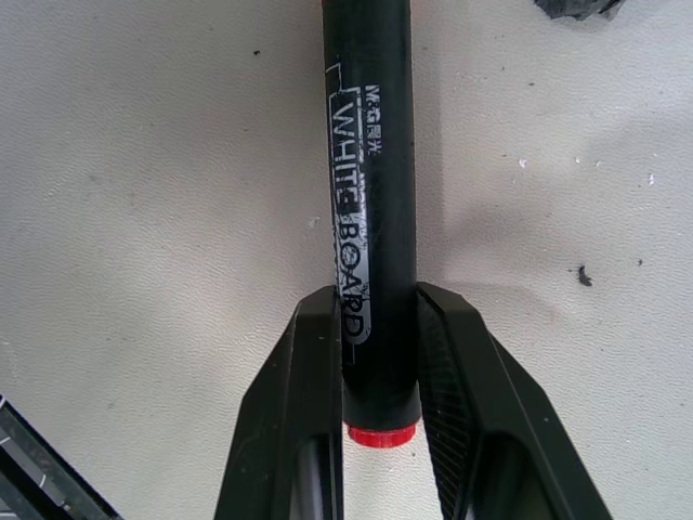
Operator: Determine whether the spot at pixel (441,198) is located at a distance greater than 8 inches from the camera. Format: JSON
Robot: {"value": false}
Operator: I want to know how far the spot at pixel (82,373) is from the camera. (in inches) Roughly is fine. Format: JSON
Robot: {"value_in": 4}
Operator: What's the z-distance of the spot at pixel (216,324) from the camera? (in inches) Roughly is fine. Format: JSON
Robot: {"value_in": 4}
